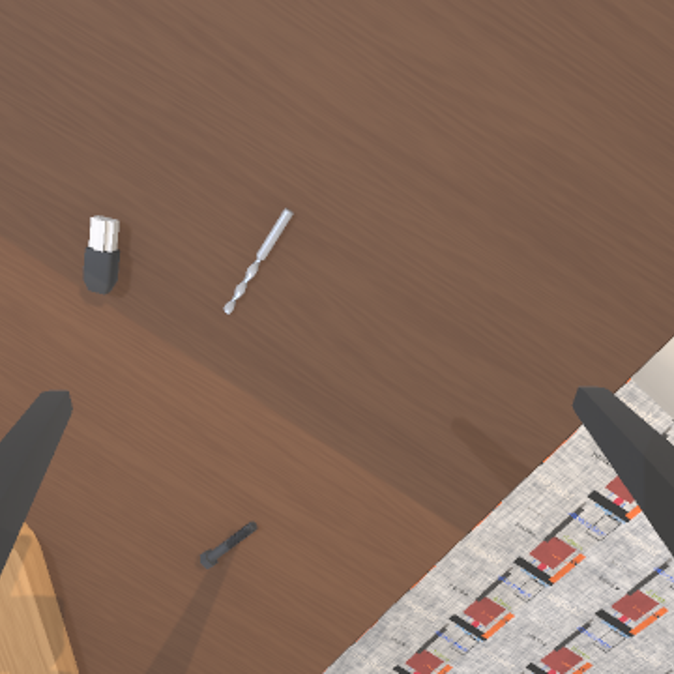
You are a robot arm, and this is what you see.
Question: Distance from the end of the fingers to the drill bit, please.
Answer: About 157mm.

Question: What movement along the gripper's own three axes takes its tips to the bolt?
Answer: Left 44mm / down 210mm / forward 124mm.

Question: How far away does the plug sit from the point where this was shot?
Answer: About 271mm.

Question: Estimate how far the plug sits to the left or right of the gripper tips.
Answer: Left 92mm.

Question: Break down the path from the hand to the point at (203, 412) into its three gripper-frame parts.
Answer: Left 47mm / down 121mm / forward 148mm.

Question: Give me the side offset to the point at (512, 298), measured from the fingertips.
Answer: Right 101mm.

